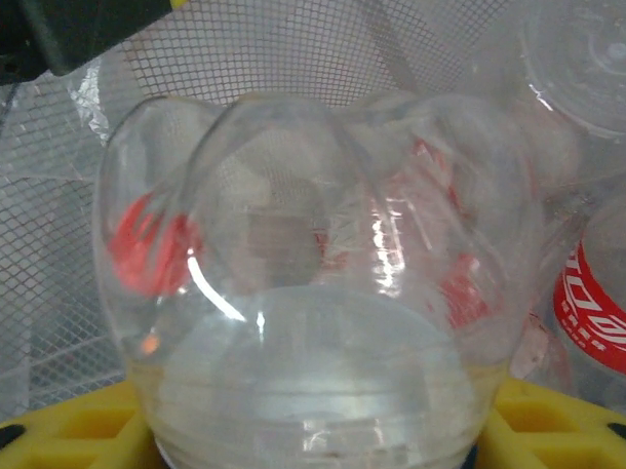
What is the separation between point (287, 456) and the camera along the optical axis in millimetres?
50

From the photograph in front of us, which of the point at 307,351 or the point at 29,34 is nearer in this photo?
the point at 307,351

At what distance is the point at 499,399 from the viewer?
72 mm

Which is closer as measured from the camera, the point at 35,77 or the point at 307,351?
the point at 307,351

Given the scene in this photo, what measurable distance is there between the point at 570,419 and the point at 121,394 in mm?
78

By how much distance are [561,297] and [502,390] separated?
0.122 meters

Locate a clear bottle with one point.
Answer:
[309, 291]

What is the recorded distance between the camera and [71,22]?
94mm

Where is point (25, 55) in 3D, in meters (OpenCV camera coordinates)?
(-0.074, -0.046, 0.100)

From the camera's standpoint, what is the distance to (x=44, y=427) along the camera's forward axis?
6.4 centimetres

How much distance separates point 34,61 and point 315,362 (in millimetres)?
107

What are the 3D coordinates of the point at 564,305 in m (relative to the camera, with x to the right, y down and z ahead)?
(0.108, 0.030, 0.171)

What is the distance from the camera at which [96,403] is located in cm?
7.2

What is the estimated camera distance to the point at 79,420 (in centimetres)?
6.8

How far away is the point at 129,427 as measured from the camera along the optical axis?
0.064 meters

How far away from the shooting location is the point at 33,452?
0.058m
